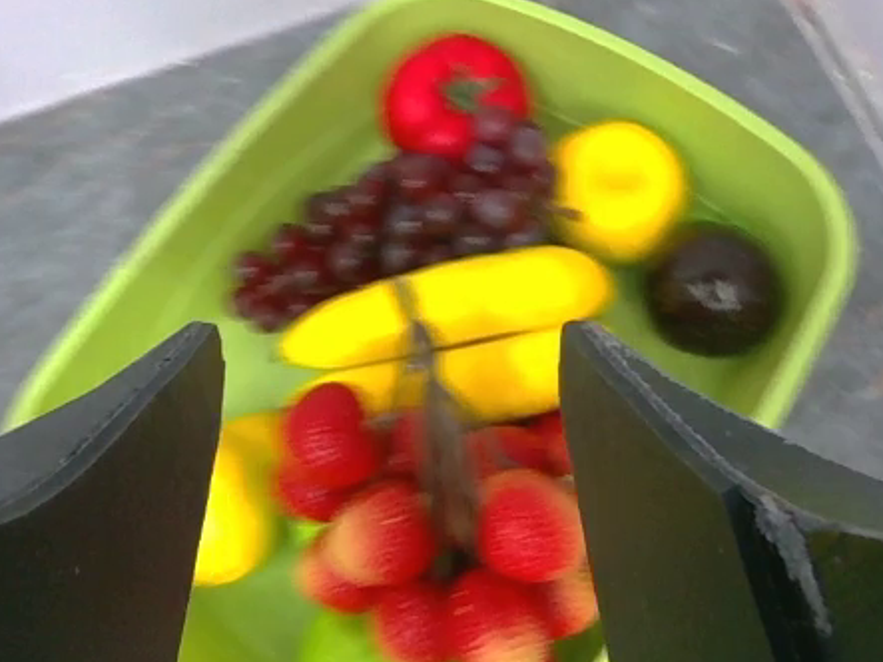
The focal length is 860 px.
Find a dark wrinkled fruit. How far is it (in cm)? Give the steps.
Pixel: (710, 286)
Edge pixels: (674, 343), (756, 245)
Size in pixels = √((756 - 674)² + (343 - 245)²) = 128 px
Real size ≈ 5.9 cm
Depth = focal length × real size / size in pixels = 860 × 5.9 / 128 = 39.6 cm
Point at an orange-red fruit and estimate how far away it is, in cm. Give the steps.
Pixel: (529, 511)
Edge pixels: (531, 471), (531, 581)
Size in pixels = 581 - 471 = 110 px
Real size ≈ 3.6 cm
Depth = focal length × real size / size in pixels = 860 × 3.6 / 110 = 28.1 cm
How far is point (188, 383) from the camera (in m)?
0.123
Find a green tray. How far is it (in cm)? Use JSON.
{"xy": [305, 138], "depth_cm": 47.2}
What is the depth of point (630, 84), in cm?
43.2
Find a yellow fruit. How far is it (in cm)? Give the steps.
Pixel: (622, 182)
Edge pixels: (619, 121), (626, 261)
Size in pixels = √((626 - 619)² + (261 - 121)²) = 140 px
Real size ≈ 7.0 cm
Depth = focal length × real size / size in pixels = 860 × 7.0 / 140 = 43.0 cm
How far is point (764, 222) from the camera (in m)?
0.412
